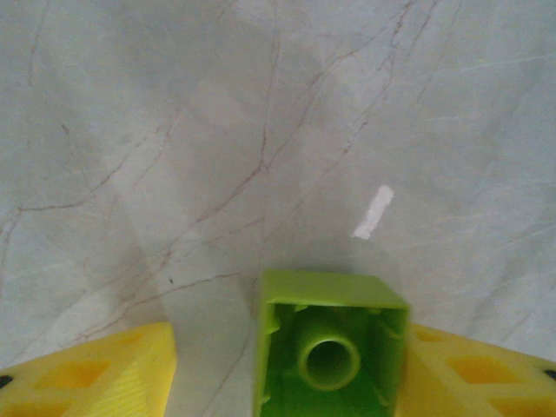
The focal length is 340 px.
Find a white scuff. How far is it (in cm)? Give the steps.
Location: (372, 212)
Endpoints: (359, 238), (389, 187)
Span in pixels = sqrt((389 - 359)^2 + (238 - 187)^2) = 59 px
True span: about 1.6 cm
Distance from the camera = focal length * true span / span in pixels = 340 * 1.6 / 59 = 9.2 cm
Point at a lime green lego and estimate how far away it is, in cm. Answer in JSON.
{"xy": [331, 347], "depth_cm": 8.2}
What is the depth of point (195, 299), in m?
0.092
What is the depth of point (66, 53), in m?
0.082
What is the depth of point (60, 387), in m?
0.066
